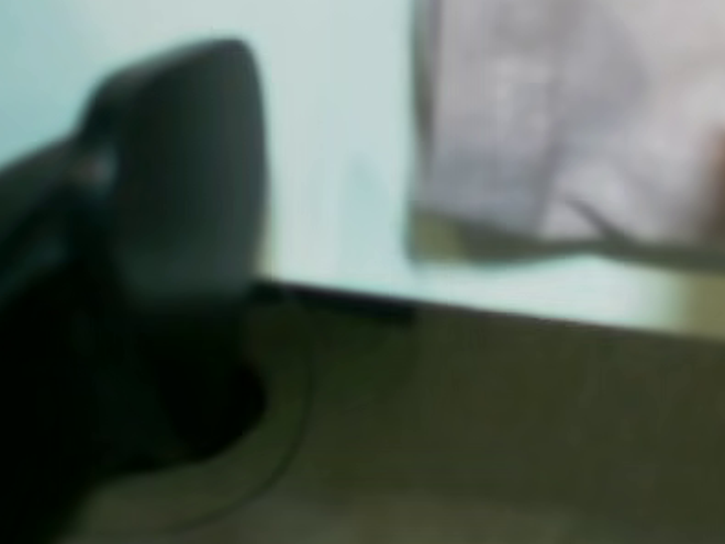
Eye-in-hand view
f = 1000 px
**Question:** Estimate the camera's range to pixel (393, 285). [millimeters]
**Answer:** Pixel (393, 285) sits about 144 millimeters away.

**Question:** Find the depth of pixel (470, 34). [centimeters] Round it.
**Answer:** 13 centimeters or so.

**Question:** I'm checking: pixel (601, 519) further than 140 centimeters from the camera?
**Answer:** no

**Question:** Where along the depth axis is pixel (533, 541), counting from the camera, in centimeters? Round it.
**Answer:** Roughly 98 centimeters.

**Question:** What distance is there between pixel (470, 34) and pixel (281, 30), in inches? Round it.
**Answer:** About 1 inch.

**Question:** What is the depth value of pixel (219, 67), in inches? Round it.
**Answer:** 4 inches or so.

